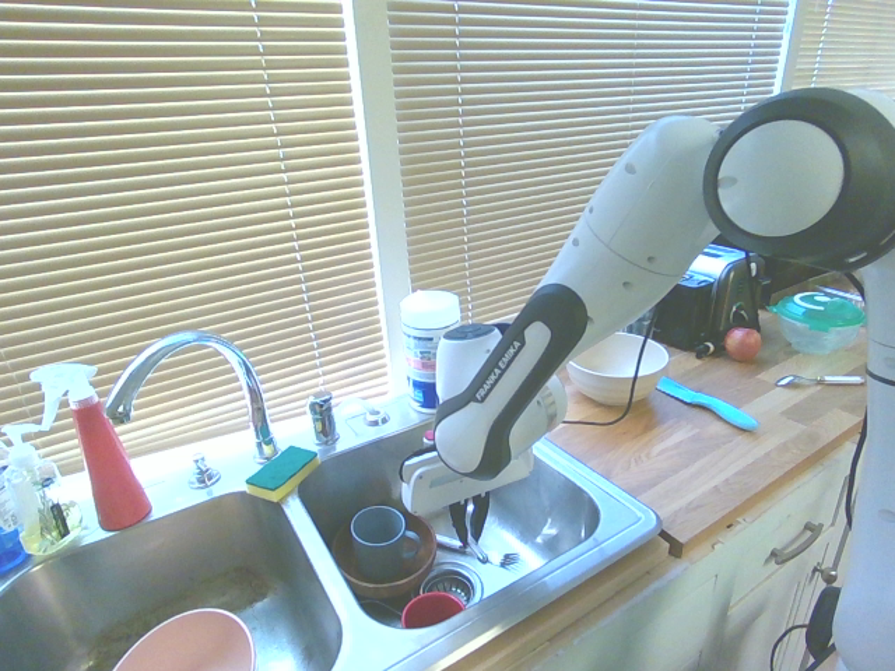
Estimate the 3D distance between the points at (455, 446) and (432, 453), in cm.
16.2
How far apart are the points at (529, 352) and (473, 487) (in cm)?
33.0
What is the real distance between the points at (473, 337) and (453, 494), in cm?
23.8
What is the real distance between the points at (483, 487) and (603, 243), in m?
0.44
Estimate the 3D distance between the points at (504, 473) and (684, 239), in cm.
45.9
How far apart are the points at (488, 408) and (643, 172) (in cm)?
26.7
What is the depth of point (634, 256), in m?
0.47
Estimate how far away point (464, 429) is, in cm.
58.8
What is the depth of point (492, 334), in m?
0.70
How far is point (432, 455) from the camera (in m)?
0.76
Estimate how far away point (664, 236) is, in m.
0.46
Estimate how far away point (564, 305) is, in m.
0.50
